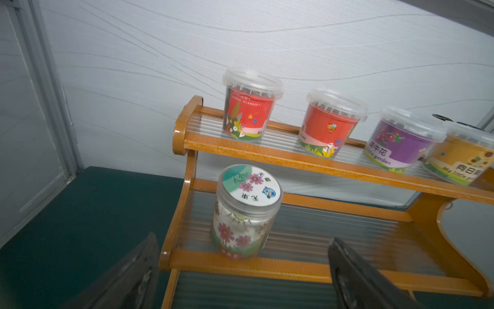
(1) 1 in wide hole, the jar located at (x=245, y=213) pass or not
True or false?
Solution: false
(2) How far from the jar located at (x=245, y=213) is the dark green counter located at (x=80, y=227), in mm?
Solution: I'd say 389 mm.
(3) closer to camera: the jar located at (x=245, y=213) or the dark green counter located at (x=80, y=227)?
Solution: The jar is closer.
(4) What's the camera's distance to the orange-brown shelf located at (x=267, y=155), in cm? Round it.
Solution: 18 cm from the camera.
